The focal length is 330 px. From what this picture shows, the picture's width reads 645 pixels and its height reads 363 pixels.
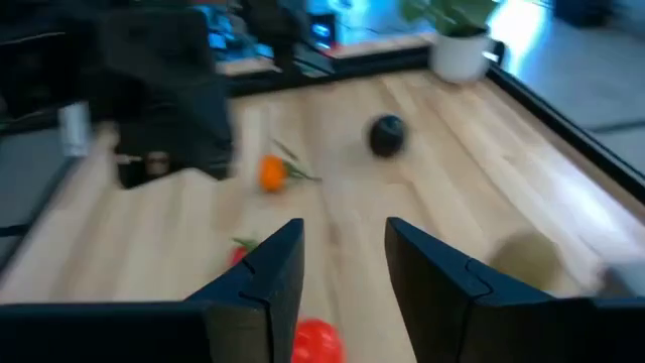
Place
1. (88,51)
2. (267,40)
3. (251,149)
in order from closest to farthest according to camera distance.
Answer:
(88,51) < (251,149) < (267,40)

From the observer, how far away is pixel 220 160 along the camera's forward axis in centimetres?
16.7

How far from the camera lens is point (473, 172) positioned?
16.66 inches

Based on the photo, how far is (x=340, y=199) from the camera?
1.354 feet

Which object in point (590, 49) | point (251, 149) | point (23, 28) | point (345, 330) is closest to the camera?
point (23, 28)

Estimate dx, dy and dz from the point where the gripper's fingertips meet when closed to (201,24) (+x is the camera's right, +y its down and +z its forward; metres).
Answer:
(-0.075, -0.102, 0.067)

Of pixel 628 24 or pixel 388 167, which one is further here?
pixel 628 24

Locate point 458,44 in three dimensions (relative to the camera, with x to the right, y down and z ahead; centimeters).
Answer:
(22.7, -22.1, 54.0)

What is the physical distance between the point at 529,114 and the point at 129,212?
0.596 m

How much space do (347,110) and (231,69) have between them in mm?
306

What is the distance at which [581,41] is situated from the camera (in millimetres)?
2577

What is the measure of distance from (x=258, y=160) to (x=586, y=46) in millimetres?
3091

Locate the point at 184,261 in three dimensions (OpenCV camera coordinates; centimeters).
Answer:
(-15.0, 9.1, 36.5)

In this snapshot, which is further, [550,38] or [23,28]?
[550,38]

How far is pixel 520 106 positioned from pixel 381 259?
37.2cm

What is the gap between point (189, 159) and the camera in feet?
0.582

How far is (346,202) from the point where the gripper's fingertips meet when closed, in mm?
299

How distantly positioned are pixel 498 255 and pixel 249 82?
51.5cm

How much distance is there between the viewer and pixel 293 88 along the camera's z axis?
25.28 inches

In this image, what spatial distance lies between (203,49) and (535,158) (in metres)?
0.432

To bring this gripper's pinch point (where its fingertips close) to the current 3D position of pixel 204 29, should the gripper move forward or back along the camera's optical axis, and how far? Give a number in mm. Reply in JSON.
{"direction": "forward", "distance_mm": 69}

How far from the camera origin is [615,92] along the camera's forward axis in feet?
6.659

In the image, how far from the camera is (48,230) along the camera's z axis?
42.0 cm

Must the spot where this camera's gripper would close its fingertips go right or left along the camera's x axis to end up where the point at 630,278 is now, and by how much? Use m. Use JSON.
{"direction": "right", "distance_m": 0.146}

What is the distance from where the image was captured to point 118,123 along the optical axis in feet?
0.629

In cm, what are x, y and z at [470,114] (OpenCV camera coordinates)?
(23.7, -10.3, 52.0)

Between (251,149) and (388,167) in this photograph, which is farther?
(251,149)
